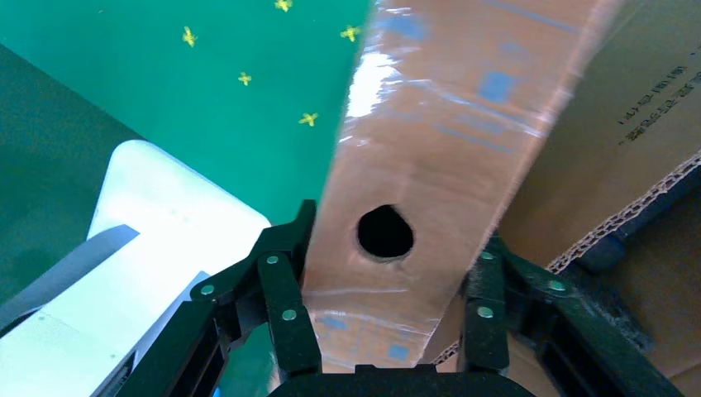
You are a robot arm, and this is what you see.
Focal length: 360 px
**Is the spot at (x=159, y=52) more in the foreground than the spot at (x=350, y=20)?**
no

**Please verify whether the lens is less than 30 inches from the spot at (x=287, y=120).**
yes

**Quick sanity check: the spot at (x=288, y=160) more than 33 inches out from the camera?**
no

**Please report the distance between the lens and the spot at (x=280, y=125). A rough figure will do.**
15 inches

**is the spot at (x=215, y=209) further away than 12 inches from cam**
yes

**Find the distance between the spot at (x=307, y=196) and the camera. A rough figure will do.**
16 inches

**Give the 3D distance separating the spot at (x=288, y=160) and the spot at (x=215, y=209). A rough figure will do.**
5 inches

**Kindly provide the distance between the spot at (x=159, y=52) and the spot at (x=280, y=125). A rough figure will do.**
6 inches

